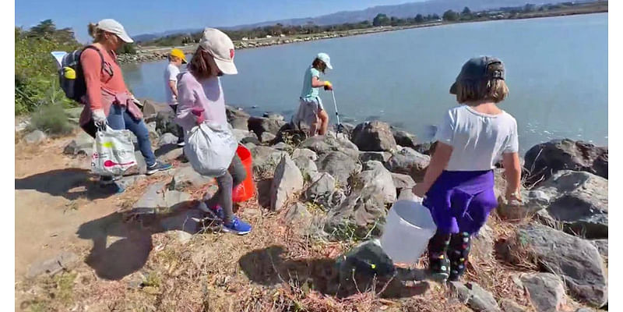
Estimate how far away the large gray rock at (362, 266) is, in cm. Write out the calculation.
Opposite edges: (339, 282), (387, 254)
Real size ≈ 31.3 cm
Size in the image = √((387 − 339)² + (282 − 254)²) = 56 px
Focal length ≈ 430 px
Depth = focal length × real size ÷ size in the image = 430 × 31.3 ÷ 56 = 240.3 cm
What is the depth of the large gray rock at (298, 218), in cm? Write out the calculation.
Opposite edges: (299, 202), (299, 234)
Real size ≈ 22.9 cm
Size in the image = 234 − 202 = 32 px
Depth = focal length × real size ÷ size in the image = 430 × 22.9 ÷ 32 = 307.7 cm
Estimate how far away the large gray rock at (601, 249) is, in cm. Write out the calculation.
Opposite edges: (606, 238), (606, 259)
Real size ≈ 14.7 cm
Size in the image = 259 − 238 = 21 px
Depth = focal length × real size ÷ size in the image = 430 × 14.7 ÷ 21 = 301.0 cm
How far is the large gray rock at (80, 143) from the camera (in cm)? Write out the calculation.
Opposite edges: (63, 148), (92, 147)
Real size ≈ 32.5 cm
Size in the image = √((92 − 63)² + (148 − 147)²) = 29 px
Depth = focal length × real size ÷ size in the image = 430 × 32.5 ÷ 29 = 481.9 cm
